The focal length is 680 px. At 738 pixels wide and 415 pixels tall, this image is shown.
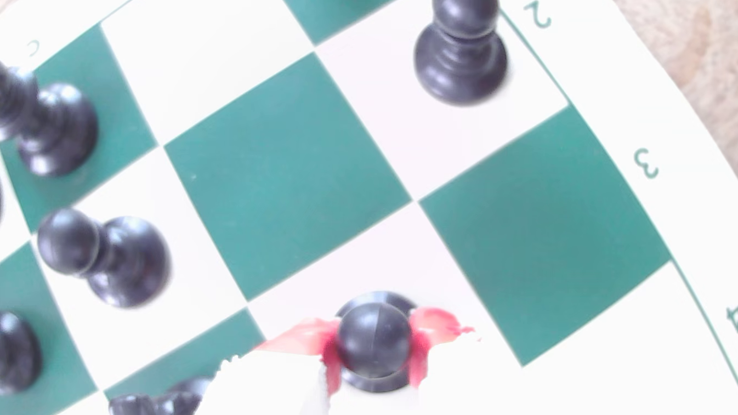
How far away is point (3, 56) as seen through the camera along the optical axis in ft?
0.473

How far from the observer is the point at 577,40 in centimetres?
13.1

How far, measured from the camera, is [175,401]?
3.90 inches

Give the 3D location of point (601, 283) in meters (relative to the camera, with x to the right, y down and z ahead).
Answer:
(0.044, 0.015, 0.121)

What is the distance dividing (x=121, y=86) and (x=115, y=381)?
64mm

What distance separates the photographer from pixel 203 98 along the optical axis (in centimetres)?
13.6

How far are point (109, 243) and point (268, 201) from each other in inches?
1.29

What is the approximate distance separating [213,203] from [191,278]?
1.6cm

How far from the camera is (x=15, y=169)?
138mm

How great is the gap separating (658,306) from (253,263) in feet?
0.260

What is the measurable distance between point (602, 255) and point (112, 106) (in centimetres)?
10.6

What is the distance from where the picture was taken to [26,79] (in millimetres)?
114

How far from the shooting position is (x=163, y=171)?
0.439 ft

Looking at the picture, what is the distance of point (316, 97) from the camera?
0.439ft

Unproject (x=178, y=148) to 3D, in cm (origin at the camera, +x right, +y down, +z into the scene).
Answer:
(-3.9, -1.2, 13.5)

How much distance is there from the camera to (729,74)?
127 millimetres

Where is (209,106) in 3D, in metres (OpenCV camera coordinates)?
(-0.033, -0.021, 0.136)

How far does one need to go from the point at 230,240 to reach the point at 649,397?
8.8cm
